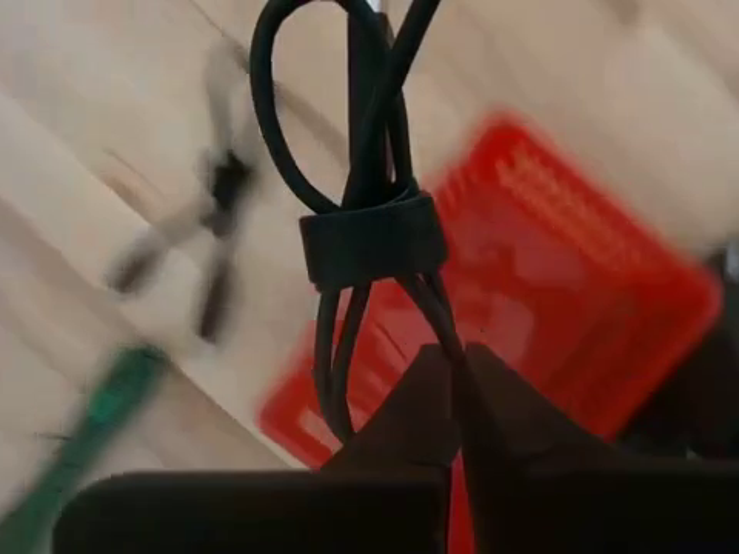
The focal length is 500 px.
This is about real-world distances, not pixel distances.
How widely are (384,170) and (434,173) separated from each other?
0.141 m

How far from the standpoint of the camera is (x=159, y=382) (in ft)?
0.857

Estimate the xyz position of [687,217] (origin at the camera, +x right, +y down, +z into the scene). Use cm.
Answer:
(15.3, -2.9, 22.8)

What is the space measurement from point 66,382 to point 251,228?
0.127 metres

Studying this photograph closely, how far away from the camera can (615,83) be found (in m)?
0.224

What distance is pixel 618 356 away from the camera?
8.01 inches

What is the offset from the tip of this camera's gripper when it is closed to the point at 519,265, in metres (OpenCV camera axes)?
(0.045, -0.024, 0.098)

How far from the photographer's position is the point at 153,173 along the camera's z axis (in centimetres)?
24.8

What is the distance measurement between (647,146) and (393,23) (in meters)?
0.131

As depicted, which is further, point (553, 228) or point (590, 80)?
point (590, 80)

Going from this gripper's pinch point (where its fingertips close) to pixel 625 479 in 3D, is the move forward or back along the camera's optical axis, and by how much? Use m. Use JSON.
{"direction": "back", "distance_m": 0.069}

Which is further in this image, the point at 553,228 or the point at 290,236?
the point at 290,236

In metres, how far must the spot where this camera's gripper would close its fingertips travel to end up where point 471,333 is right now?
0.110

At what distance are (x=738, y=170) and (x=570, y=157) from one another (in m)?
0.080

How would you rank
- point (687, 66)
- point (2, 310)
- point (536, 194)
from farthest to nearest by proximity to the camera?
point (2, 310)
point (687, 66)
point (536, 194)

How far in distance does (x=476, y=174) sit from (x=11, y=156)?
0.225m

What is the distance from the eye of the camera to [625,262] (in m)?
0.199

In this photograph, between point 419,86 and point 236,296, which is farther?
point 236,296

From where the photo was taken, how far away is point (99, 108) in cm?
24.7

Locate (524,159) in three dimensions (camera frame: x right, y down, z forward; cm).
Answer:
(5.8, -4.4, 18.2)

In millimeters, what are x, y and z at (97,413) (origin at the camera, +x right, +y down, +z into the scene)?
(-133, 67, 252)

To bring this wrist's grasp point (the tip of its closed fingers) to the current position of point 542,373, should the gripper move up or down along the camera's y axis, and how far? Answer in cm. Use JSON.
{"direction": "down", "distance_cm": 2.4}

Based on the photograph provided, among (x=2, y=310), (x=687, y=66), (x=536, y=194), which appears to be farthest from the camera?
(x=2, y=310)

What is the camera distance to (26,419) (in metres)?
0.271

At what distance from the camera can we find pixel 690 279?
0.180 metres

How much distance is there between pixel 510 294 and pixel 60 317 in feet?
0.732

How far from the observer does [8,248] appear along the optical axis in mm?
260
